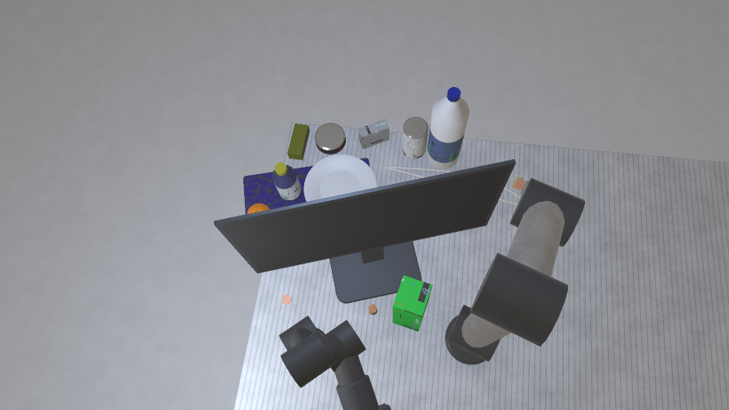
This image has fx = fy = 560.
**Question:** What's the range from the camera to the can seen at (x=415, y=137)?
**Answer:** Around 1.4 meters.

**Question:** What's the range from the camera to the monitor seen at (x=368, y=228)?
**Answer:** Around 1.2 meters.

**Question:** What's the range from the camera to pixel (x=248, y=281)?
**Answer:** Around 2.1 meters.

**Question:** What's the range from the camera to the bottle seen at (x=447, y=129)?
**Answer:** Around 1.3 meters.

**Question:** What's the range from the camera to the box seen at (x=411, y=303)?
**Answer:** Around 1.2 meters.

**Question:** What's the range from the camera to pixel (x=381, y=253)?
**Answer:** Around 1.4 meters.

**Question:** Please tell me the depth of pixel (x=319, y=268) as seen from the camera.
**Answer:** Around 1.4 meters.

**Question:** Which one is more in the foreground, pixel (x=201, y=116) or pixel (x=329, y=133)?
**Answer:** Pixel (x=329, y=133).

